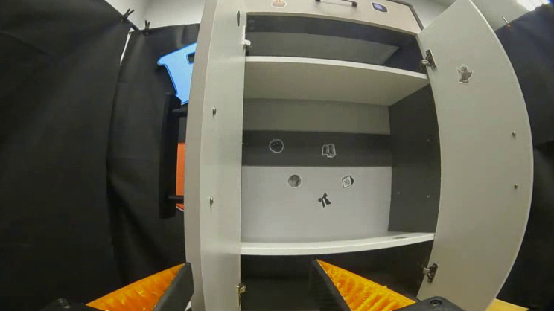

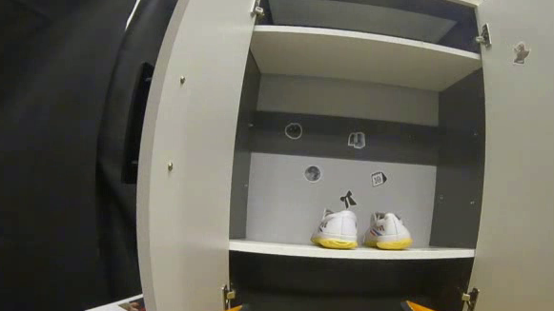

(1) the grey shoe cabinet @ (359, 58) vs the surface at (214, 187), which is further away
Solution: grey shoe cabinet @ (359, 58)
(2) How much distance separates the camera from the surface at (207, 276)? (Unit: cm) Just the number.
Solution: 37.9
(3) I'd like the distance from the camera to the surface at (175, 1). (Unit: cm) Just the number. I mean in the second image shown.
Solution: 99.2
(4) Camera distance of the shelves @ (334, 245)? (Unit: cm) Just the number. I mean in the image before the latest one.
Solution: 46.1
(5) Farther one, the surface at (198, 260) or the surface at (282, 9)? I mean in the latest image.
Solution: surface at (282, 9)
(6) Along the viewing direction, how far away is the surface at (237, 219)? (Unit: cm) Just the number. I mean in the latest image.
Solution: 62.9
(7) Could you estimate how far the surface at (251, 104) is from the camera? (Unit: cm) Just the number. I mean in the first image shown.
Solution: 69.9
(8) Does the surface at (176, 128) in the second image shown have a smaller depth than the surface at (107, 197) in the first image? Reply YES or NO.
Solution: YES
